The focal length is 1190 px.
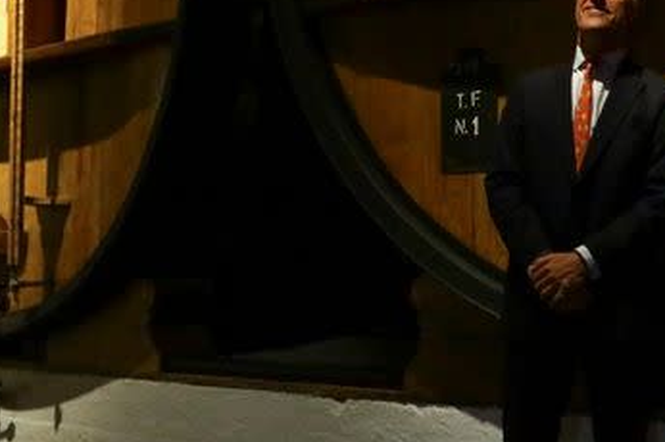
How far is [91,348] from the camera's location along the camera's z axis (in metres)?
3.69

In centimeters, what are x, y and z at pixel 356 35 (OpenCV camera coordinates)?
(6, -45, 284)

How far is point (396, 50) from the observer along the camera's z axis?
275 cm

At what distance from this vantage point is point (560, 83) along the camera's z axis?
7.40ft

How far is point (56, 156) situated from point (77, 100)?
0.62 ft

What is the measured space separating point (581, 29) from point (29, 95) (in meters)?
2.13

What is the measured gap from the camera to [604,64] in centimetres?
221

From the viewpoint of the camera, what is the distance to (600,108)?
7.17 ft

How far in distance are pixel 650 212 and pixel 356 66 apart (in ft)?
3.27

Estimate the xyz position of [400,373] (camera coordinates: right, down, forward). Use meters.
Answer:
(0.18, 0.39, 3.03)

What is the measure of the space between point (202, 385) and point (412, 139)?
3.51 feet

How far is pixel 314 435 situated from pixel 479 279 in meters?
0.81

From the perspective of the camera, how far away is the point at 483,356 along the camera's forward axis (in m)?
2.71

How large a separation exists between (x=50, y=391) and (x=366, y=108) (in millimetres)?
1606

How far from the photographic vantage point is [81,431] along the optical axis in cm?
372

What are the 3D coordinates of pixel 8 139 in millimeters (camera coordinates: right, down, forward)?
(-1006, -259, 3825)

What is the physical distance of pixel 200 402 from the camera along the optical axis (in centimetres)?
336

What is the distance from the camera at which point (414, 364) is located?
285 cm
